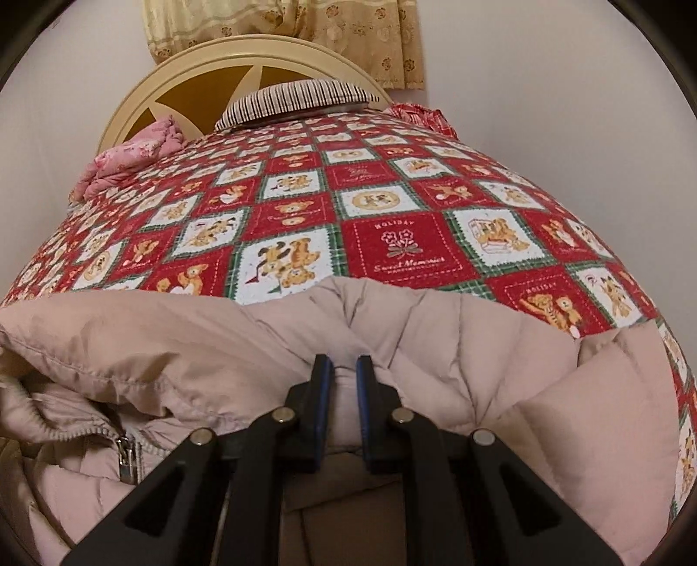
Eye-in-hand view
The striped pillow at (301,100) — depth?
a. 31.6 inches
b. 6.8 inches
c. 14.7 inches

a

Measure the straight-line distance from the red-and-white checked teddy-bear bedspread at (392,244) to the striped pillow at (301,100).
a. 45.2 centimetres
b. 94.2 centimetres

b

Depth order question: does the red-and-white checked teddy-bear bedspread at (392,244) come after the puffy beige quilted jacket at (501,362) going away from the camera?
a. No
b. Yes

b

